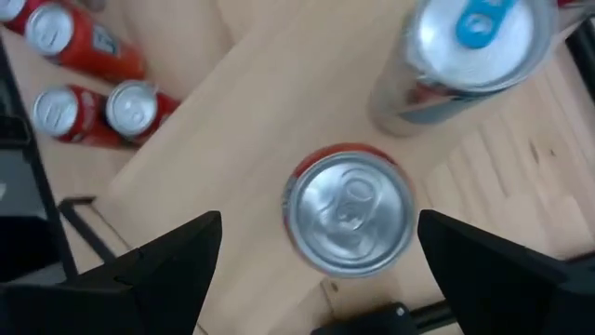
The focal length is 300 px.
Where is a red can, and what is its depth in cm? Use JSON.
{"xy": [349, 213], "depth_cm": 13.2}
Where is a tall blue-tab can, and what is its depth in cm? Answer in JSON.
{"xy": [469, 46], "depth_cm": 11.3}
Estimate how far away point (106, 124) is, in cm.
34.0
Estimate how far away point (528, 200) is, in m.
0.367
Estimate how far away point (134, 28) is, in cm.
43.5
